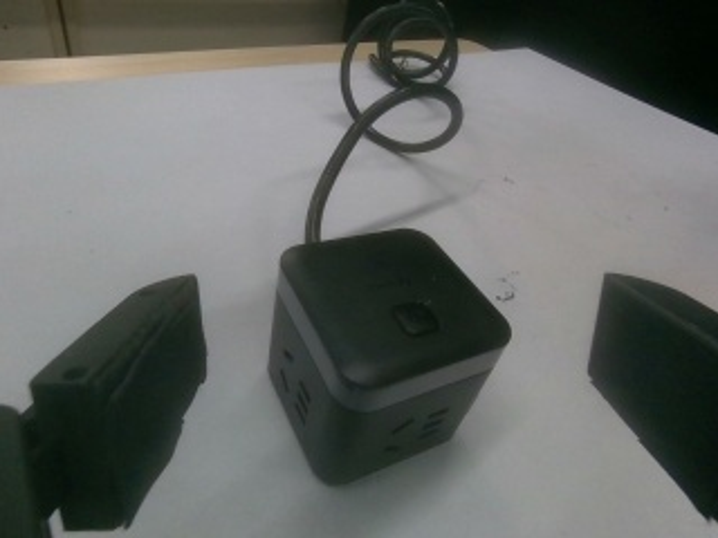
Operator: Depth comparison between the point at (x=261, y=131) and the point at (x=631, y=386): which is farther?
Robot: The point at (x=261, y=131)
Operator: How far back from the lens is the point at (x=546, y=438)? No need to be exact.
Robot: 195 mm
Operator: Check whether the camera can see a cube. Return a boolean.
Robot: True
